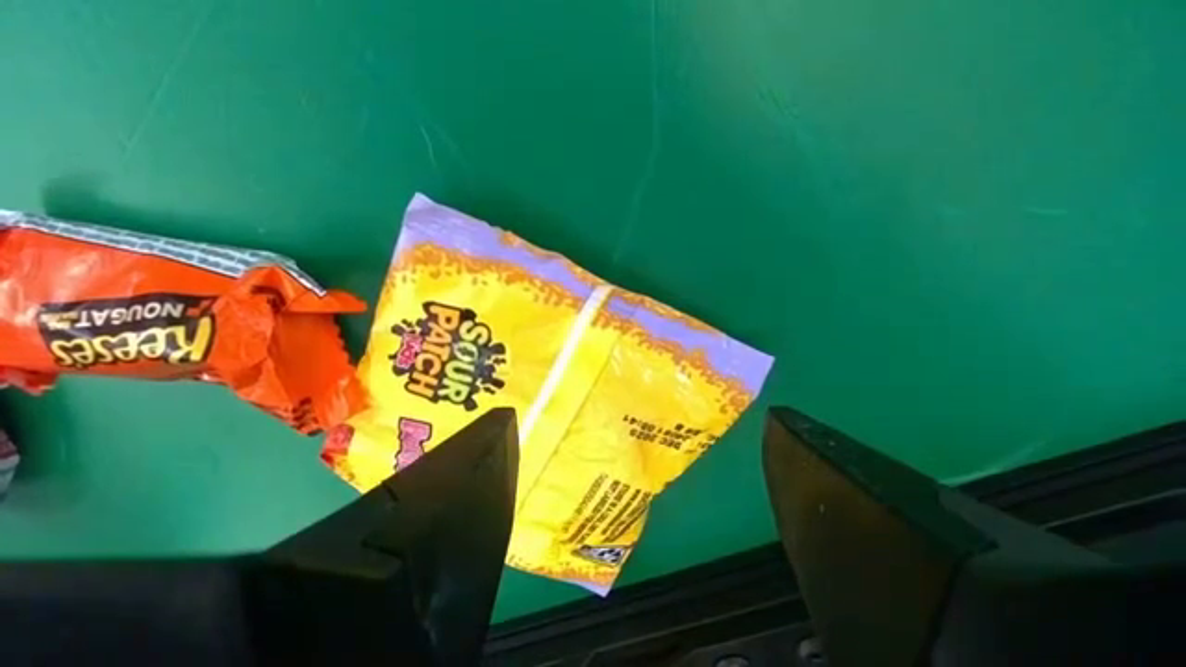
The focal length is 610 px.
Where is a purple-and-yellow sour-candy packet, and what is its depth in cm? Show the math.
Location: (508, 330)
Opposite edges: (371, 332), (676, 477)
Size in pixels = √((676 − 371)² + (477 − 332)²) = 338 px
Actual size ≈ 7.1 cm
Distance from the camera = focal length × actual size ÷ size in pixels = 610 × 7.1 ÷ 338 = 12.8 cm
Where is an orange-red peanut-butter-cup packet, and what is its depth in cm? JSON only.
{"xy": [130, 304], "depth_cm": 10.7}
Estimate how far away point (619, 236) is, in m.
0.117
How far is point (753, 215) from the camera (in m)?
0.114
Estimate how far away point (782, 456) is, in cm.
10.0
